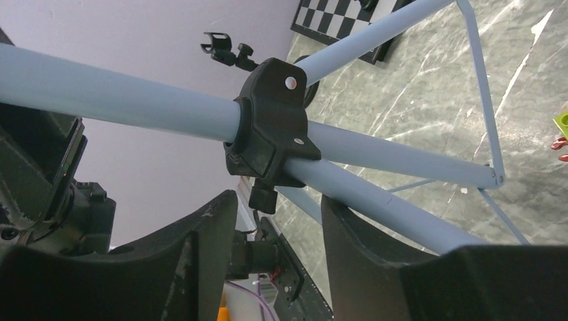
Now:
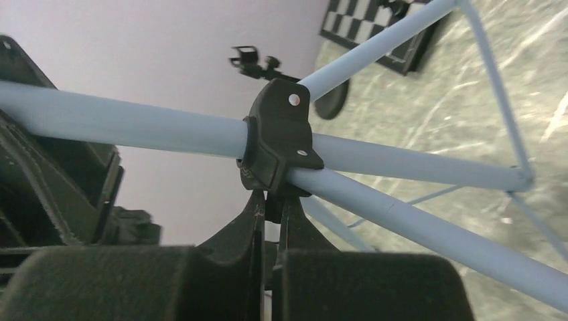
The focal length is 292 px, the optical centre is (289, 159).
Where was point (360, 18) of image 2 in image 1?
[331, 12]
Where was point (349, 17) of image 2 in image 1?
[321, 12]
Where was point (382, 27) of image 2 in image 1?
[352, 19]
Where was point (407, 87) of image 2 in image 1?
[375, 76]
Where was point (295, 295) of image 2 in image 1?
on the gripper
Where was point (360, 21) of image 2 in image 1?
[331, 15]
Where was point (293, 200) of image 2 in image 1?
on the gripper
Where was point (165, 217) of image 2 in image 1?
[125, 210]
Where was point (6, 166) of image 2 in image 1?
moved
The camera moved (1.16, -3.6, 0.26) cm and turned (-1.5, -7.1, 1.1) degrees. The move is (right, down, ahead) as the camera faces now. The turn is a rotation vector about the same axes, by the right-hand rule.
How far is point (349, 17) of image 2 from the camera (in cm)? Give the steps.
Match in image 1: (321, 12)
Lens distortion: small
With the camera's turn undone = (321, 12) rotated by (1.5, 7.1, -1.1) degrees = (356, -2)
Parallax in y = -2 - 17 = -19 px
Pixels from centre = -2 - 159 = -161 px
Depth = (focal length · move down - pixels from centre · move ahead) / parallax = (292 · (-3.6) - (-161) · 0.26) / (-19) = (-1051.2 - (-41.86)) / (-19) = -1009.34 / (-19) = 53.1 cm
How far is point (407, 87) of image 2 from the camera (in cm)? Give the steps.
Match in image 1: (375, 76)
Lens distortion: small
With the camera's turn undone = (375, 76) rotated by (1.5, 7.1, -1.1) degrees = (415, 62)
Parallax in y = 62 - 87 = -25 px
Pixels from centre = 62 - 159 = -97 px
Depth = (focal length · move down - pixels from centre · move ahead) / parallax = (292 · (-3.6) - (-97) · 0.26) / (-25) = (-1051.2 - (-25.22)) / (-25) = -1025.98 / (-25) = 41.0 cm
